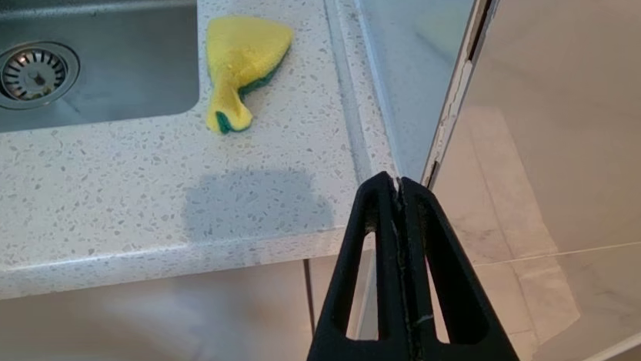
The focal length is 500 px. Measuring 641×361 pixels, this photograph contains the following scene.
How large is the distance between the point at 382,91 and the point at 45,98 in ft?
1.66

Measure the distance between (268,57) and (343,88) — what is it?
0.06 meters

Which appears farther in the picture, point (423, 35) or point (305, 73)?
point (305, 73)

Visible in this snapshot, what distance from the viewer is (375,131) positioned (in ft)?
0.96

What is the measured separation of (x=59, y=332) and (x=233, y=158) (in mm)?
230

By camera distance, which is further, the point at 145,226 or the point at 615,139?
the point at 145,226

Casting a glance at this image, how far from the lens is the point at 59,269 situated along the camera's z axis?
29.7 centimetres

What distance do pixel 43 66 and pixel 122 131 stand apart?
40.7cm

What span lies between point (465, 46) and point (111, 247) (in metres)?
0.23

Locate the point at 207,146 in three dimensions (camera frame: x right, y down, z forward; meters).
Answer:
(-0.074, -0.022, 0.332)

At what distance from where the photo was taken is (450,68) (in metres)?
0.17

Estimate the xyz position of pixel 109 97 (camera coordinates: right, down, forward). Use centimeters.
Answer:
(-25.9, -10.1, 63.2)

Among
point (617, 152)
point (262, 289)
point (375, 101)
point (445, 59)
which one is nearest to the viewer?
point (445, 59)

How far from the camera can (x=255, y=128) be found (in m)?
0.34

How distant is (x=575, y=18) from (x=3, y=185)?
325mm

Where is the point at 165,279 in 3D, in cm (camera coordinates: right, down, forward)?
(-10.7, 6.8, 34.3)

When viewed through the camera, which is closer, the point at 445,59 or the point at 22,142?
the point at 445,59

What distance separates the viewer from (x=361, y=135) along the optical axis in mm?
298

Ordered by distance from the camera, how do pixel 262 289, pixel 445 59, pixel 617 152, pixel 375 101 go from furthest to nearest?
pixel 262 289 → pixel 375 101 → pixel 617 152 → pixel 445 59

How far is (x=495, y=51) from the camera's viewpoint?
0.542ft

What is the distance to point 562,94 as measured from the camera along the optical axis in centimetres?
18.5

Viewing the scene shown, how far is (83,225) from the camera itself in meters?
0.30

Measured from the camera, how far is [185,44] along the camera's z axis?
67.8 cm
